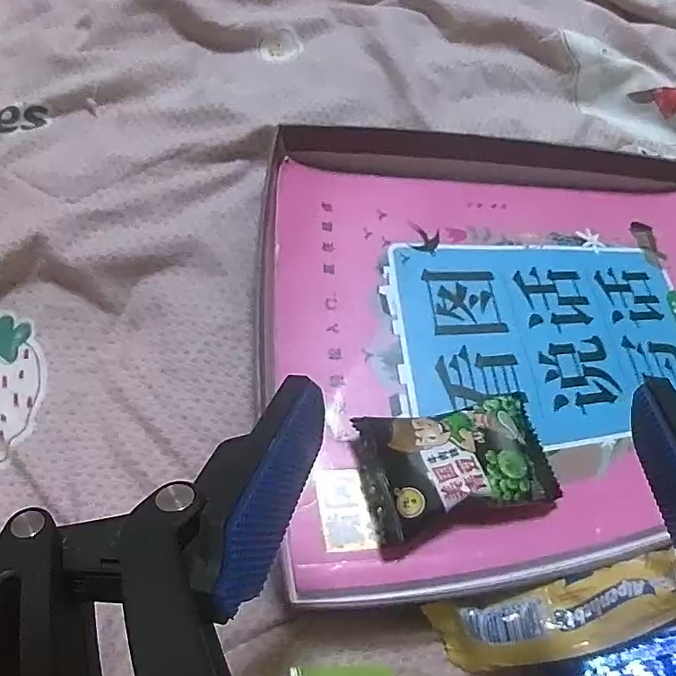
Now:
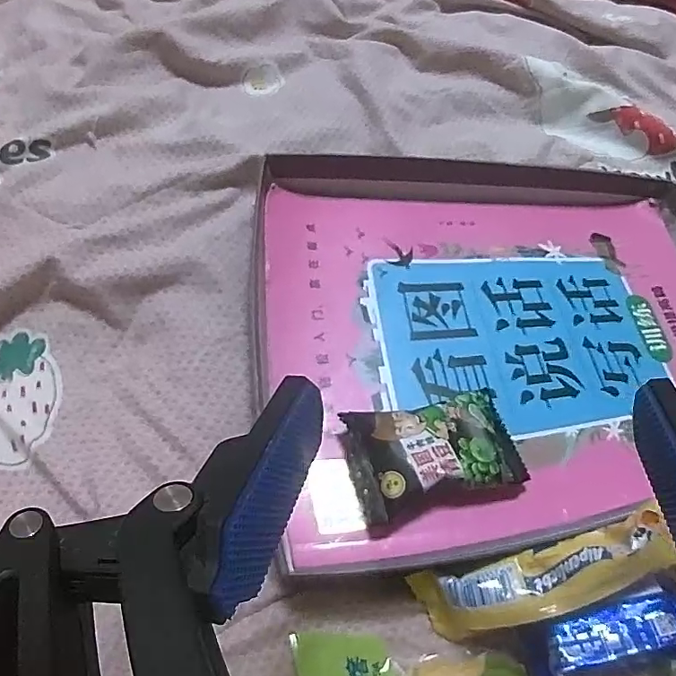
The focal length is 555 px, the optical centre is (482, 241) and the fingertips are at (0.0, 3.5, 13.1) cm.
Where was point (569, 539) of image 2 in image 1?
[605, 568]
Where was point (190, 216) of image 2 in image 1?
[194, 191]
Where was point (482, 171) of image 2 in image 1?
[516, 150]
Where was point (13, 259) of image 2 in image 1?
out of view
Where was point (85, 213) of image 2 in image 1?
[80, 186]
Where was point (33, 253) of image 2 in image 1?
[21, 228]
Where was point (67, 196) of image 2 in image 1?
[62, 167]
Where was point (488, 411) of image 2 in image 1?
[518, 419]
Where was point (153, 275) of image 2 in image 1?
[150, 255]
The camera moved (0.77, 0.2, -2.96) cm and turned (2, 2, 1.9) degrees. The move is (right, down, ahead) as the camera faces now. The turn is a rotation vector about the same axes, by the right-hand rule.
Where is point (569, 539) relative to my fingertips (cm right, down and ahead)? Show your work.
Match in image 1: (605, 568)
Lens distortion: too large to triangulate
Depth ≈ 19.9 cm
Right of the camera ≈ 3.5 cm
Down from the camera ≈ 12.0 cm
From the fingertips = (right, down, depth) - fingertips = (3.5, 12.0, 19.9) - (0.0, 3.5, 13.1) = (3.5, 8.5, 6.8) cm
Would the fingertips close on that exact spot? no
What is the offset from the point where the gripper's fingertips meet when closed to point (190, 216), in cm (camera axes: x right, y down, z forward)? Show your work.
Match in image 1: (194, 191)
Lens distortion: too large to triangulate
Depth ≈ 27.6 cm
Right of the camera ≈ -16.1 cm
Down from the camera ≈ -1.4 cm
From the fingertips = (right, down, depth) - fingertips = (-16.1, -1.4, 27.6) - (0.0, 3.5, 13.1) = (-16.1, -4.9, 14.5) cm
Would the fingertips close on that exact spot? no
